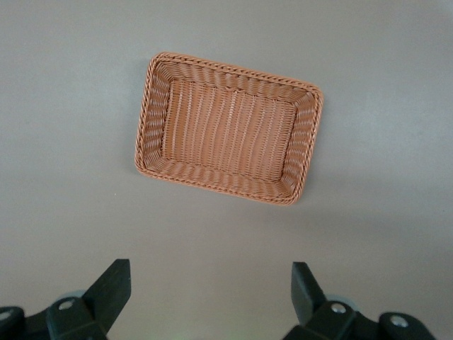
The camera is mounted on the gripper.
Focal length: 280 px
Q: lateral offset of the brown wicker basket @ (145, 135) from the end effector's fingertips. Use centimetres. Digits only. Use signs: + is right. Answer: -15.7
Do the fingers need to come up or go down in the wrist cam's view to aim at the brown wicker basket @ (145, 135)? Answer: up
What is the forward (approach-axis) distance from the jaw tips to the brown wicker basket @ (145, 135)? Use centimetres. Digits only. Answer: 39.5
